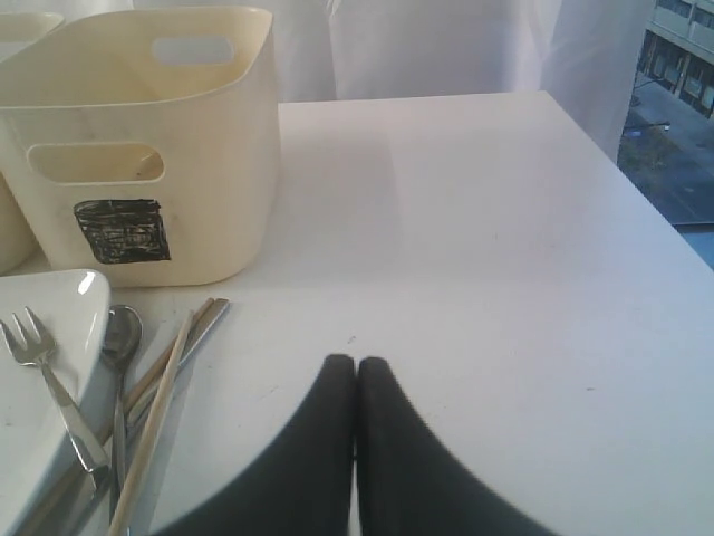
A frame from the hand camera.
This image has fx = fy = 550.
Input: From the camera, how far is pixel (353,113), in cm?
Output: 64.7 cm
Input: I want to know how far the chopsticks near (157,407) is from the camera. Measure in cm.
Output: 29.7 cm
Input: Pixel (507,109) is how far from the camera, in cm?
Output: 62.7 cm
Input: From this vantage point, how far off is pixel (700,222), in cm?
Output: 157.3 cm
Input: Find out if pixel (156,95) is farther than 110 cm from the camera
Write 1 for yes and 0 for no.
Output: 0
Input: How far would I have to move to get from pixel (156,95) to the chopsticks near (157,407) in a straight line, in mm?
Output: 344 mm
